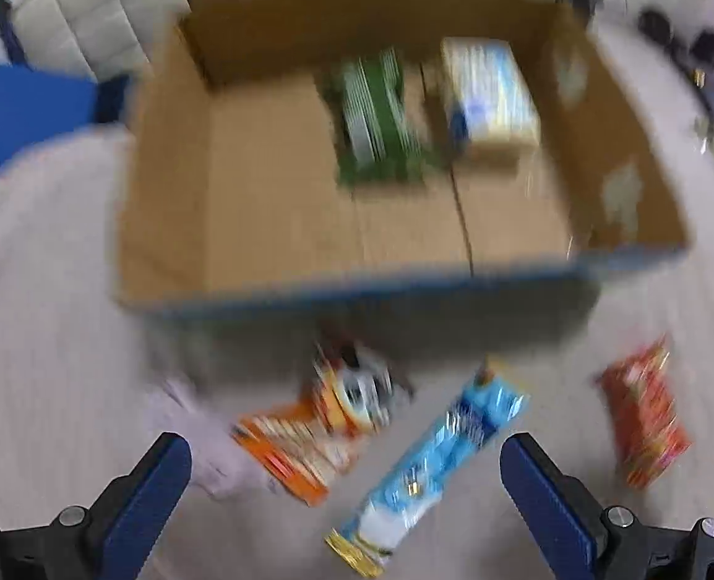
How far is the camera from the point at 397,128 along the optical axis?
25.9cm

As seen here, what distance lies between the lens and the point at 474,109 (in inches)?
10.16

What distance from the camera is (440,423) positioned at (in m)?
0.244

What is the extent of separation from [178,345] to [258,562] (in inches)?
6.83

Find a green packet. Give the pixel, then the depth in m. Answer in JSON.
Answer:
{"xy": [378, 121], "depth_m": 0.261}

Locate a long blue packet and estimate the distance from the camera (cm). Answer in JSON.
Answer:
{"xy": [428, 467], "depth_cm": 23.4}

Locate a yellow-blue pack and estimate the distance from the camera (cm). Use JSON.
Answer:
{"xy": [490, 90], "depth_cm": 26.2}

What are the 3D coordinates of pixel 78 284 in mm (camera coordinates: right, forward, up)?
(-244, 269, 10)

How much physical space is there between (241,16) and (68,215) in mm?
245

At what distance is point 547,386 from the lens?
25.3cm

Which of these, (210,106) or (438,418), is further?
(210,106)

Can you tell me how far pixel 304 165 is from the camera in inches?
11.55

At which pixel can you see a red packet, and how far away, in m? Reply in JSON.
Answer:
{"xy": [645, 418], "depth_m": 0.225}

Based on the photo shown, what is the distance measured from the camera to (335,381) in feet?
0.799

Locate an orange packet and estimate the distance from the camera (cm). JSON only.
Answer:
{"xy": [310, 436], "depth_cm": 24.1}

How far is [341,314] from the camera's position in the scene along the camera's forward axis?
0.870 feet

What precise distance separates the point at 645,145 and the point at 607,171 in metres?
0.049

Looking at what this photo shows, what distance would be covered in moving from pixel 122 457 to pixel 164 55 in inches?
12.07

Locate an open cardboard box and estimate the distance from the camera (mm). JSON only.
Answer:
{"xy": [168, 201], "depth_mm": 231}

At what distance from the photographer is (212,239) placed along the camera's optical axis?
276mm

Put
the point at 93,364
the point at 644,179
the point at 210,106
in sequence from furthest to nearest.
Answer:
the point at 210,106
the point at 93,364
the point at 644,179

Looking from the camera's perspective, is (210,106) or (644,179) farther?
(210,106)

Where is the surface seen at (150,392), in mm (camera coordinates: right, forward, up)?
(-156, 247, -75)
